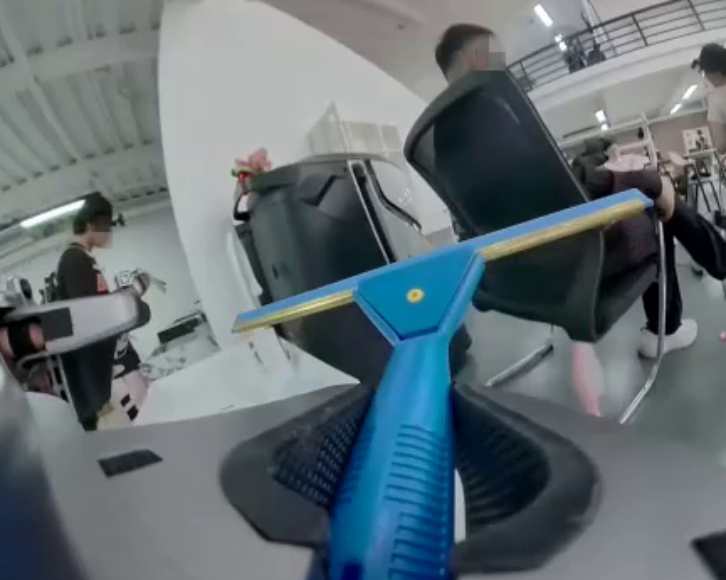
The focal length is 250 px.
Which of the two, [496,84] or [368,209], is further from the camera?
[368,209]

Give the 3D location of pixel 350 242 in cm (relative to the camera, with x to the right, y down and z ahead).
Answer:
(-4.8, -16.8, 91.3)

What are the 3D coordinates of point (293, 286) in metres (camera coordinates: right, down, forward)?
(-0.245, -0.009, 0.900)

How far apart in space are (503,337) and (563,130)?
250.27 inches

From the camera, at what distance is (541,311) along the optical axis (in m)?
0.527

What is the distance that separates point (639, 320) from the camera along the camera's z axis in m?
0.837

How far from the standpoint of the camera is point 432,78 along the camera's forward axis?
5397mm

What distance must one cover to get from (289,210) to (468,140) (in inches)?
23.96

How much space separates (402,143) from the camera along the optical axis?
2646 mm

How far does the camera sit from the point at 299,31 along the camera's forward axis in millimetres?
2003

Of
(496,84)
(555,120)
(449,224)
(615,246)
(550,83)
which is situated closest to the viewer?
(496,84)

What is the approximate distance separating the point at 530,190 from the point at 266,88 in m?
2.490

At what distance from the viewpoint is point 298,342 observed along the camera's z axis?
3.121 ft

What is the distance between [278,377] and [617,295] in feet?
2.698

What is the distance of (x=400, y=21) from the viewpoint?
421.7 cm

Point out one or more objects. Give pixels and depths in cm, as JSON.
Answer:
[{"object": "office chair", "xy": [496, 158], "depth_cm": 45.1}]

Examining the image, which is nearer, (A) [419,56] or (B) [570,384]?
(B) [570,384]

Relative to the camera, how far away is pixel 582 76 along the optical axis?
289.8 cm
